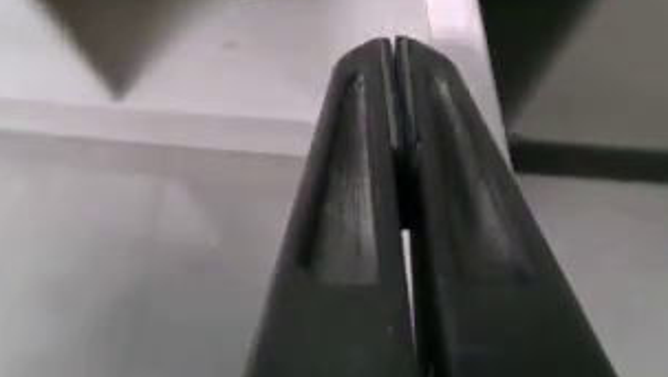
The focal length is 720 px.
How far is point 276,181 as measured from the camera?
38.67 inches

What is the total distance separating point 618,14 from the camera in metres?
0.512

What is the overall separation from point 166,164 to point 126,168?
0.055m

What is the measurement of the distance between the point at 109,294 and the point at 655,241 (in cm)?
74.7

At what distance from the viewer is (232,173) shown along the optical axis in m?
0.985

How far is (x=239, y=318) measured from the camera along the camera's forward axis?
0.964 metres

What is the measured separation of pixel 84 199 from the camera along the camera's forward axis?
99.2cm

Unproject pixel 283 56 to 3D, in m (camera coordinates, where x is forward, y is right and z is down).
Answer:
(0.874, -0.065, -0.165)

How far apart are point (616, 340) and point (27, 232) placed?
2.623ft

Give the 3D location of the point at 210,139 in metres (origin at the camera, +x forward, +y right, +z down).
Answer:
(0.946, -0.165, -0.066)

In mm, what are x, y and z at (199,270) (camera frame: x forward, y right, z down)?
(975, -181, 104)

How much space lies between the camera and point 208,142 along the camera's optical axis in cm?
94.7

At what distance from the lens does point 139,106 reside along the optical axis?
2.859ft

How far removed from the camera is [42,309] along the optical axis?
0.976 meters

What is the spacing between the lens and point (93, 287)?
3.205 ft
